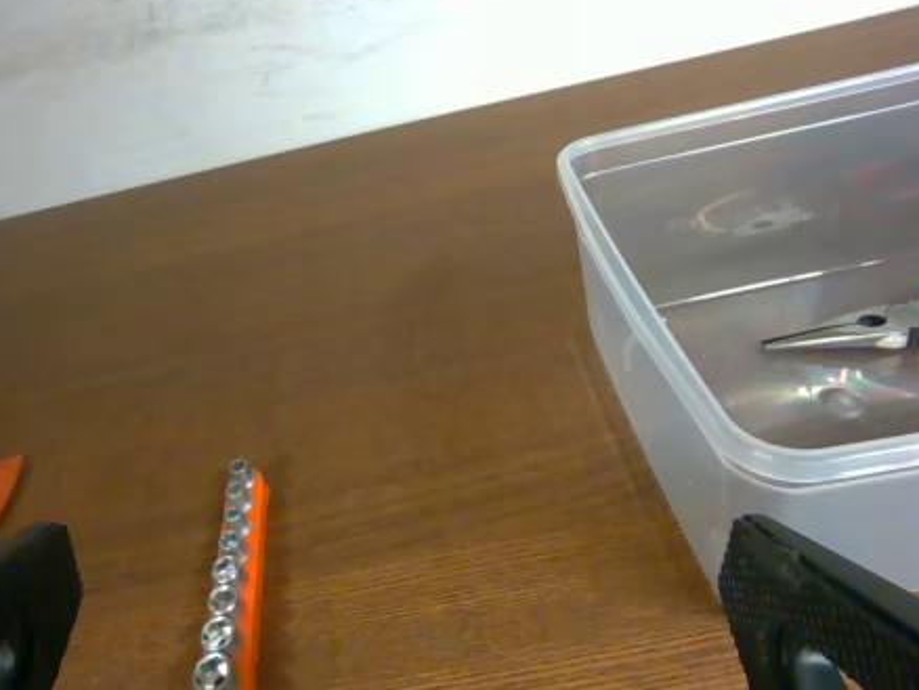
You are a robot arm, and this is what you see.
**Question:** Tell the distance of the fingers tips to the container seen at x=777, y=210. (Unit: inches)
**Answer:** 11.6

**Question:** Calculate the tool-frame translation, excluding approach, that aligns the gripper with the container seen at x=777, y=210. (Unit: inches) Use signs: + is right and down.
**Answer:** 6.9, 1.0

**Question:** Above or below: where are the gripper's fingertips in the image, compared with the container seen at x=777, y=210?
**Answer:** below

